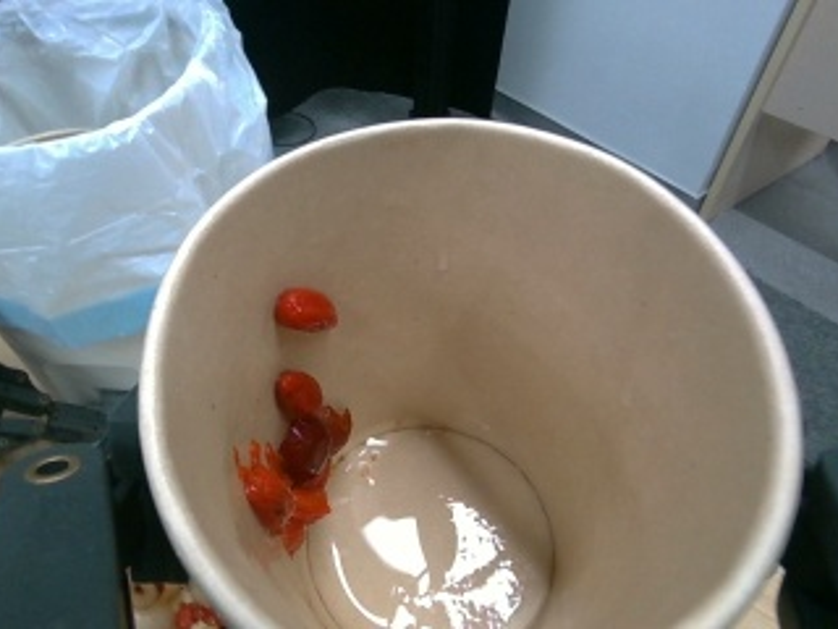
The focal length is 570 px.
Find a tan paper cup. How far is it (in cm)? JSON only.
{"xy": [548, 360], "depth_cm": 12.3}
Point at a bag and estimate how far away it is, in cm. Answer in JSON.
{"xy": [6, 182], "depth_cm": 25.7}
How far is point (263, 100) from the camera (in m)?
0.358
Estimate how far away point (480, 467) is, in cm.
16.1
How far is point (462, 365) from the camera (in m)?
0.148
